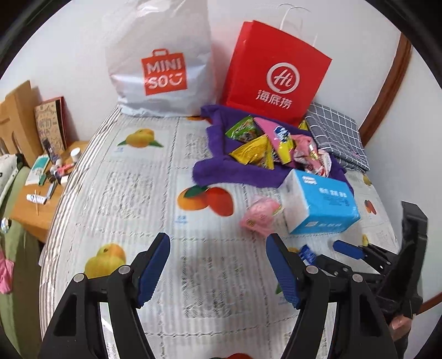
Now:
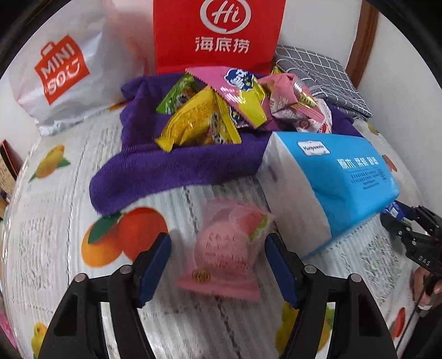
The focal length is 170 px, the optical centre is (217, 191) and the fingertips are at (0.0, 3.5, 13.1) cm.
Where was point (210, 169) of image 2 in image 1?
[259, 179]
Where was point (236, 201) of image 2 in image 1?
[267, 197]
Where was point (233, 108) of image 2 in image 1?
[274, 150]
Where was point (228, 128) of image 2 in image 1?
[268, 160]
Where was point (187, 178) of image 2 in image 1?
[246, 180]
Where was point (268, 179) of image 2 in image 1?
[285, 191]
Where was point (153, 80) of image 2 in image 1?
[223, 110]
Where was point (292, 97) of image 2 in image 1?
[306, 152]
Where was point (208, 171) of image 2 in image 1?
[257, 179]
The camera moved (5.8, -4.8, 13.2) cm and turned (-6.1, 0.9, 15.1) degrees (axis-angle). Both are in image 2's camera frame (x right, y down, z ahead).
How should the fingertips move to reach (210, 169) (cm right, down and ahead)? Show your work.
In image 1: (259, 179)
Lens distortion: small
Without the rotation = (259, 179) rotated by (6.1, -0.9, -15.1) degrees = (250, 150)
Shift in x = 250 - 210 = 40 px
Pixels from centre = 250 - 217 = 33 px
Depth = (focal length · move right - pixels from centre · move ahead) / shift = (170 · 5.8 - 33 · 13.2) / 40 = (986 - 435.6) / 40 = 550.4 / 40 = 13.8 cm
Right of the camera = (x - centre x) · depth / focal length = (210 - 217) · 13.8 / 170 = -0.6 cm
Down from the camera = (y - centre y) · depth / focal length = (169 - 191) · 13.8 / 170 = -1.8 cm
From the fingertips = (right, down, depth) - fingertips = (-0.6, -1.8, 13.8) - (0.0, 3.5, 13.1) = (-0.6, -5.3, 0.7) cm
Would closing now pinch that exact spot? no
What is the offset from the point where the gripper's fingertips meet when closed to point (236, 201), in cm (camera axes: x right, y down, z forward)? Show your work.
In image 1: (267, 197)
Lens distortion: small
Without the rotation = (267, 197) rotated by (6.1, -0.9, -15.1) degrees = (262, 166)
Shift in y = 166 - 201 = -35 px
Pixels from centre = 166 - 191 = -25 px
Depth = (focal length · move down - pixels from centre · move ahead) / shift = (170 · (-4.8) - (-25) · 13.2) / (-35) = (-816 - (-330)) / (-35) = -486 / (-35) = 13.9 cm
Right of the camera = (x - centre x) · depth / focal length = (236 - 217) · 13.9 / 170 = 1.6 cm
Down from the camera = (y - centre y) · depth / focal length = (201 - 191) · 13.9 / 170 = 0.8 cm
From the fingertips = (right, down, depth) - fingertips = (1.6, 0.8, 13.9) - (0.0, 3.5, 13.1) = (1.6, -2.7, 0.8) cm
Would closing now pinch that exact spot? no
